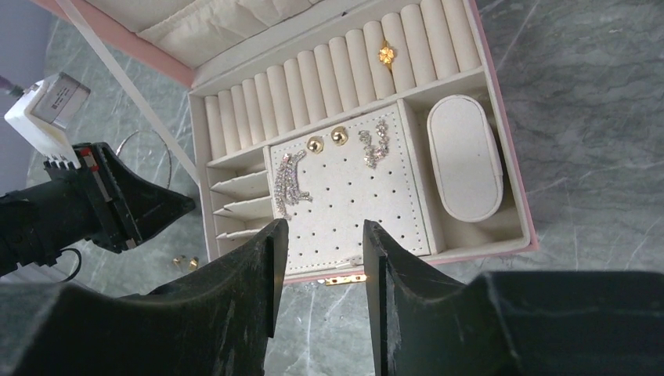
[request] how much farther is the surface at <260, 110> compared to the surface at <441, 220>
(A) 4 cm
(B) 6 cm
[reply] (B) 6 cm
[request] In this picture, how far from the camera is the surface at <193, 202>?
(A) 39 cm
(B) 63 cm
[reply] (A) 39 cm
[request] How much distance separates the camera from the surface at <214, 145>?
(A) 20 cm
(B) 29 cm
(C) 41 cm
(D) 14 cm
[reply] (B) 29 cm
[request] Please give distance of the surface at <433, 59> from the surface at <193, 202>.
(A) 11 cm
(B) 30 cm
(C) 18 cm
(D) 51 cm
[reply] (B) 30 cm
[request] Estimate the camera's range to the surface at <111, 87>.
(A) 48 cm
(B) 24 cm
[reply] (A) 48 cm
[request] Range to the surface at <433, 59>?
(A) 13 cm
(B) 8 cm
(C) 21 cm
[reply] (C) 21 cm
